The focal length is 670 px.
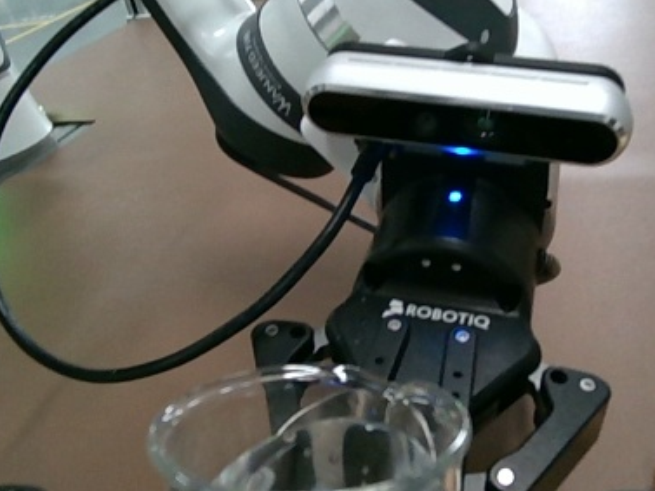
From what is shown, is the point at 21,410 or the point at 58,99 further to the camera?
the point at 58,99

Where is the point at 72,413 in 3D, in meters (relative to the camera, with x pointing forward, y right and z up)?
(0.412, -0.150, -0.099)

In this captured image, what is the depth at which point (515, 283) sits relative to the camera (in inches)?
9.23

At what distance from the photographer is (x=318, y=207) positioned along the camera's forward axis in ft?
1.861

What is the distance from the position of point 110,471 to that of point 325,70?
0.249 meters

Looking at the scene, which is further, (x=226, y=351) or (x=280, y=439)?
(x=226, y=351)

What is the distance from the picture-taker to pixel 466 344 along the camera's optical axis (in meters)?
0.223

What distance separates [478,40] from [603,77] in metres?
0.090

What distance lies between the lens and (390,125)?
237 mm

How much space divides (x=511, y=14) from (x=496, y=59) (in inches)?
3.34

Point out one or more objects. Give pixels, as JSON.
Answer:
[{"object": "beaker", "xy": [311, 488]}]

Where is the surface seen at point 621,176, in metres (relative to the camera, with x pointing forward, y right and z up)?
(0.516, 0.234, 0.055)

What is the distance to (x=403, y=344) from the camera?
230 mm

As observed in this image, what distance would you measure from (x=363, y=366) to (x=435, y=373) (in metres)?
0.024

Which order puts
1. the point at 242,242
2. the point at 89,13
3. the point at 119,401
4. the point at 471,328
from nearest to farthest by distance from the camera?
the point at 471,328 < the point at 89,13 < the point at 119,401 < the point at 242,242

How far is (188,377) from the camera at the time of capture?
0.418 meters

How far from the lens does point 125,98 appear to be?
0.919 metres

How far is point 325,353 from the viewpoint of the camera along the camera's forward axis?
0.247m
